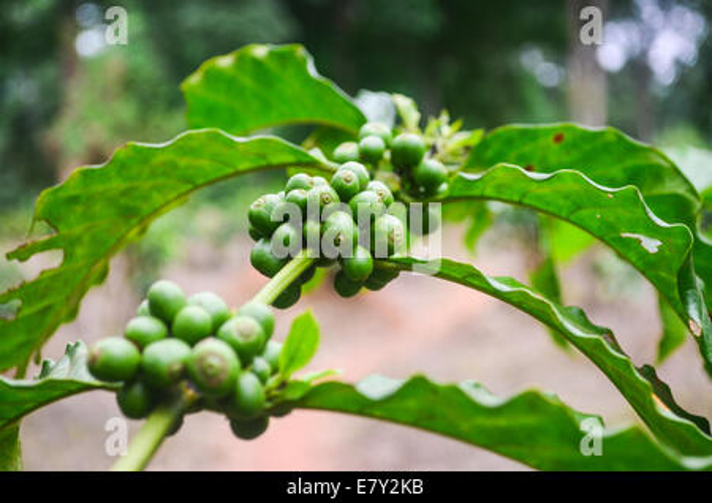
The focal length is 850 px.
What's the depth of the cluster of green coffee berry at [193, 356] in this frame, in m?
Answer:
0.181 meters
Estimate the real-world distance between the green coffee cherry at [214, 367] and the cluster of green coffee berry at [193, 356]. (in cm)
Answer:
0.6 centimeters
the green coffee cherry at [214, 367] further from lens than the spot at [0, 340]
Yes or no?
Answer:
no
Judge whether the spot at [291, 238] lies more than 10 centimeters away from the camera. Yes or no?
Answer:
yes
